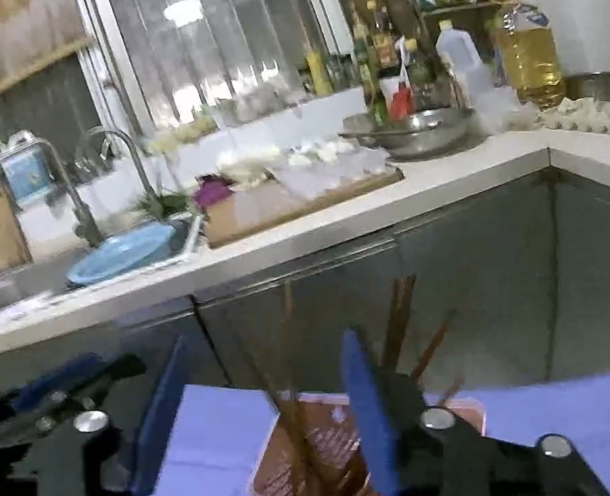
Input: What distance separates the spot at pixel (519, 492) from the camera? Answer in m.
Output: 0.066 meters.
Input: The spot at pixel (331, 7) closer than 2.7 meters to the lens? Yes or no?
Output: Yes.
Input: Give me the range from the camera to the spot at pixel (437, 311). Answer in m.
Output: 0.812 meters.
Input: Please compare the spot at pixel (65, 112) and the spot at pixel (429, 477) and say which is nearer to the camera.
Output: The spot at pixel (429, 477).
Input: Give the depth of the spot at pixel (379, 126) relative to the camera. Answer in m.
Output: 1.045 meters.
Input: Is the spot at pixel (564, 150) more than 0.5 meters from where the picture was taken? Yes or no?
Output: Yes.
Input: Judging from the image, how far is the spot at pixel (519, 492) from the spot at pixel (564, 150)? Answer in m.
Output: 0.787 meters.
